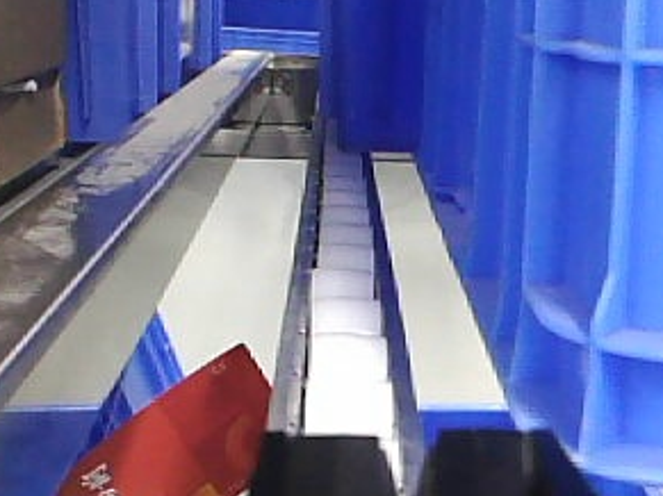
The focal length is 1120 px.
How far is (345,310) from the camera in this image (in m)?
0.377

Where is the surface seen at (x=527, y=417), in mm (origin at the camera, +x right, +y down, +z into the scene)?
(43, 37, 247)

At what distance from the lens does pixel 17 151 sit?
0.519 m

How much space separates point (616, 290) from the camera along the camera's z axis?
214 mm

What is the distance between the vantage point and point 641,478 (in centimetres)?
21.9

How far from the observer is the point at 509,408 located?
10.16 inches

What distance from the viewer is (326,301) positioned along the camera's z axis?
38.4 cm

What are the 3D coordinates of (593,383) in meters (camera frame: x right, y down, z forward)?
(0.052, 0.027, 0.220)

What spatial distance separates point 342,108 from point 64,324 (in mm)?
374

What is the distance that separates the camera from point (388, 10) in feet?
2.046

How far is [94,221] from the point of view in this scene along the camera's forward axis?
15.59 inches

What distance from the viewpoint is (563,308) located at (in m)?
0.231

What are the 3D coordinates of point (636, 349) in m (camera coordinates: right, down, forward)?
(0.059, 0.020, 0.214)

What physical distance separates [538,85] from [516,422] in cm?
7.6
